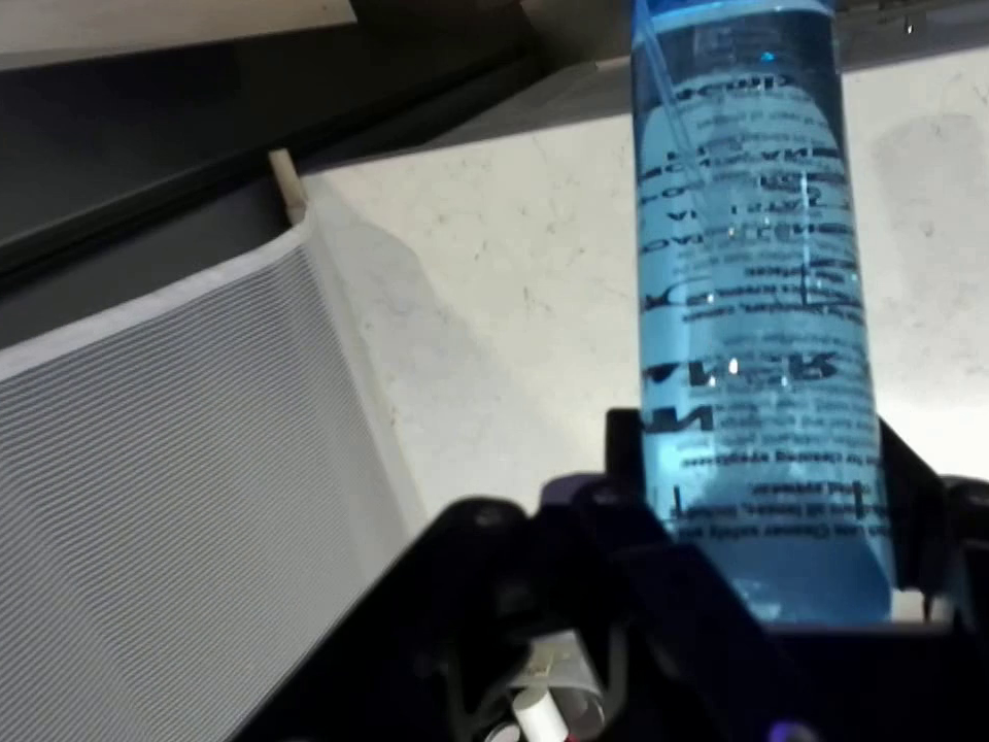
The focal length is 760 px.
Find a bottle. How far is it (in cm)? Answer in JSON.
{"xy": [758, 403], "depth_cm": 13.6}
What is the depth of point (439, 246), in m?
0.483
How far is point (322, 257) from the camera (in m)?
0.473
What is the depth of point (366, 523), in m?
0.482
